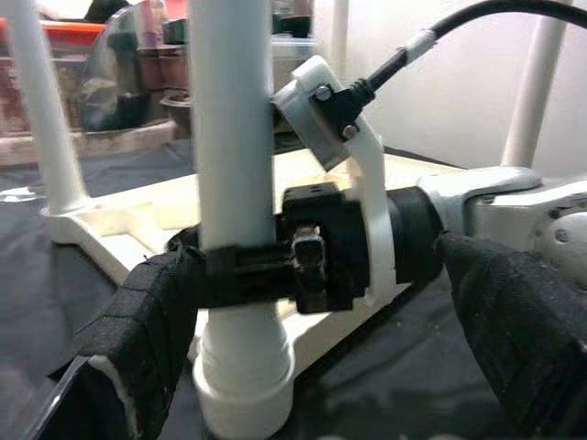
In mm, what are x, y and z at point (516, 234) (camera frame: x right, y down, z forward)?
(105, 6, 178)

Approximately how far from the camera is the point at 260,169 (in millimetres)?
168

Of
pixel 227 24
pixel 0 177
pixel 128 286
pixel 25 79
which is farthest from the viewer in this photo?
pixel 0 177

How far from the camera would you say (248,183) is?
0.548 ft

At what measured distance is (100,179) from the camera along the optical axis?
0.643 meters

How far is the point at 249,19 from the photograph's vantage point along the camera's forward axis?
151 millimetres

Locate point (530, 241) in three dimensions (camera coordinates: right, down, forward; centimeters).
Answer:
(11.0, 1.0, 17.6)

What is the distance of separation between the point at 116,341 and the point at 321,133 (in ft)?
0.389

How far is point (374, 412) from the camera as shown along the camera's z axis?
22.5cm

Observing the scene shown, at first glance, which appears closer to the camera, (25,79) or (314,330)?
(314,330)

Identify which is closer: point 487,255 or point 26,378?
point 487,255

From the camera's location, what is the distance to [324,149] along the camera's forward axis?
16.1 centimetres

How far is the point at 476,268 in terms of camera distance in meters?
0.087

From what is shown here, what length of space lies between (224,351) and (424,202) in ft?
0.414

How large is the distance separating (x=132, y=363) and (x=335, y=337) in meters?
0.217

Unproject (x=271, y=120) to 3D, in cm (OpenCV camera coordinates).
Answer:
(-1.1, -4.5, 16.9)

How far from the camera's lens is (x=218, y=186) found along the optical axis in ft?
0.550

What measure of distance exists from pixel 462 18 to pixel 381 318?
21.9cm

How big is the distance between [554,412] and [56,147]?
0.457 metres

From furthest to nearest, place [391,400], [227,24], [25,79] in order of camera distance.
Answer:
[25,79] → [391,400] → [227,24]

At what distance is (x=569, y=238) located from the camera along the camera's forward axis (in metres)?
0.163

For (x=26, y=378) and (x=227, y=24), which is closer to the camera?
(x=227, y=24)

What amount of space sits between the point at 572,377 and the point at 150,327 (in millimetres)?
74
